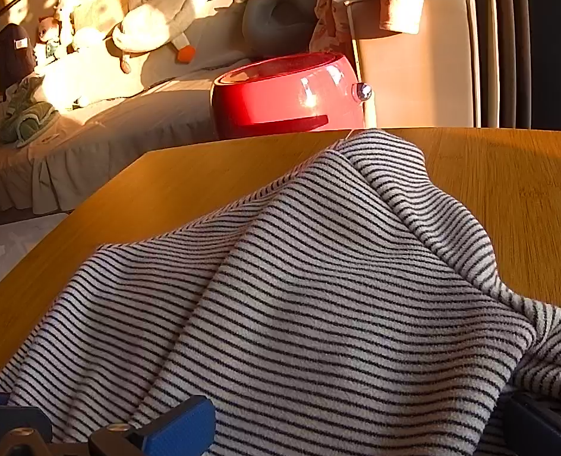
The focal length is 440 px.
(1) Give the depth of the point at column 246, row 56 relative to the camera. (Unit: centimeters)
Solution: 150.6 cm
(2) Give the depth of the point at column 127, row 401 relative to the camera. (Unit: centimeters)
Solution: 16.6 cm
(3) Give the depth of the point at column 444, row 304 relative to the camera. (Unit: centimeters)
Solution: 15.5 cm
(4) Give the depth of the point at column 84, row 300 relative to the camera. (Unit: centimeters)
Solution: 21.4 cm
(5) Give the depth of the point at column 93, row 21 relative to the camera. (Unit: centimeters)
Solution: 185.7 cm
(6) Give the depth of the point at column 134, row 261 relative to the camera. (Unit: centimeters)
Solution: 23.4 cm
